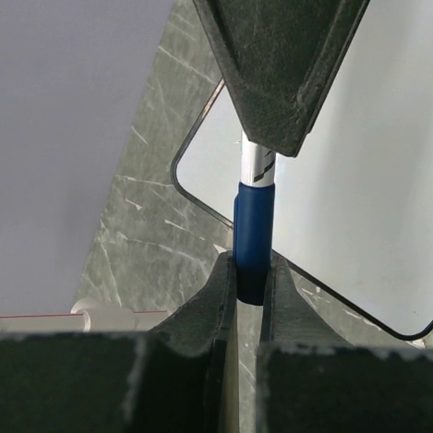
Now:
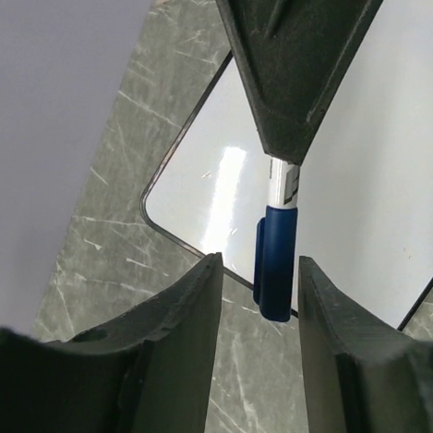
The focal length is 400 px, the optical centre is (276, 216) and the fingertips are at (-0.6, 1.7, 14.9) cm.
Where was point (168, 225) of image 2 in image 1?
[198, 193]
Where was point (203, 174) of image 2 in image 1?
[236, 140]
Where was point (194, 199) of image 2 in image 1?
[225, 167]
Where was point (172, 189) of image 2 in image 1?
[203, 155]
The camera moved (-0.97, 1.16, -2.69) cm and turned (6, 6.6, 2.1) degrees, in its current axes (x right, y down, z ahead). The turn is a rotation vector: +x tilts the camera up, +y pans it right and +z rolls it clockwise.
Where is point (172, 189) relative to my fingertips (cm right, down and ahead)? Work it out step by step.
Same point in image 1: (203, 155)
Lens distortion: small
With the camera's turn undone = (203, 155) rotated by (-6, -6.6, -2.1) degrees = (154, 200)
Disparity in x = 154 - 172 = -18 px
Pixels from centre = 154 - 276 = -122 px
Depth = (focal length · move right - pixels from centre · move ahead) / disparity = (400 · (-0.97) - (-122) · (-2.69)) / (-18) = (-388 - 328.18) / (-18) = -716.18 / (-18) = 39.8 cm
Right of the camera = (x - centre x) · depth / focal length = (172 - 276) · 39.8 / 400 = -10.3 cm
Down from the camera = (y - centre y) · depth / focal length = (189 - 216) · 39.8 / 400 = -2.7 cm
Offset = (right, down, depth) - fingertips = (-10.3, -2.7, 39.8) - (-0.6, 1.7, 14.9) = (-9.7, -4.4, 24.9) cm
Between the fingers? no
